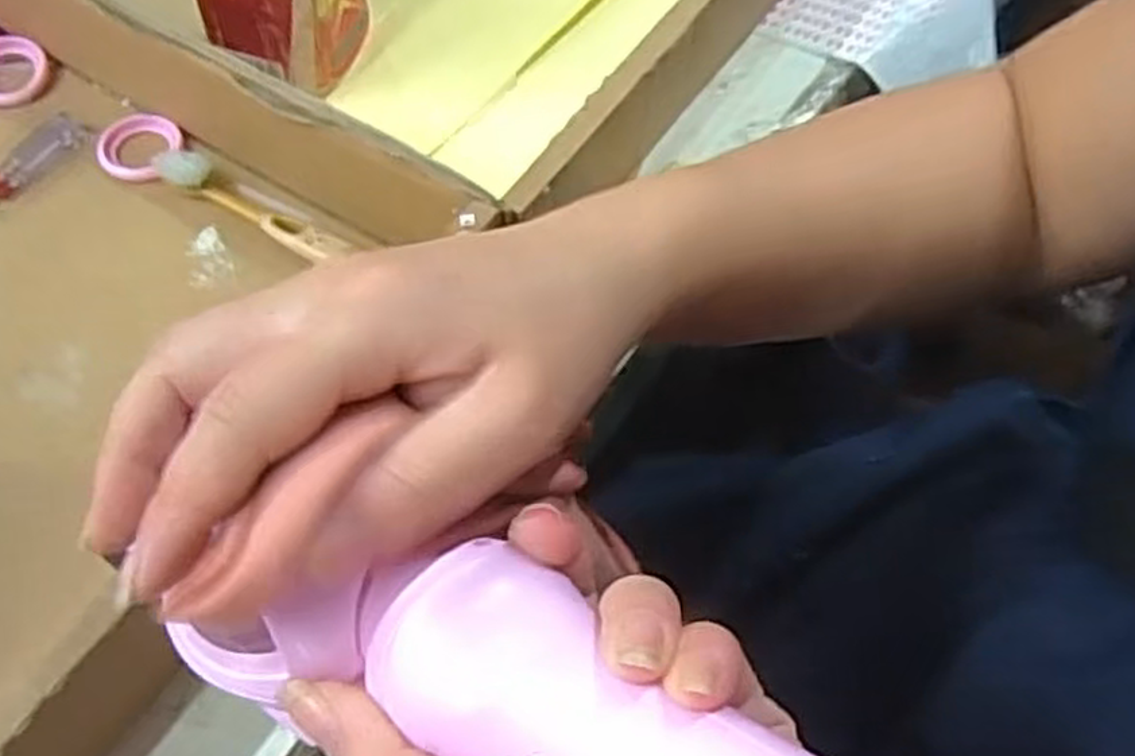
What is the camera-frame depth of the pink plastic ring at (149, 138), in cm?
45.1
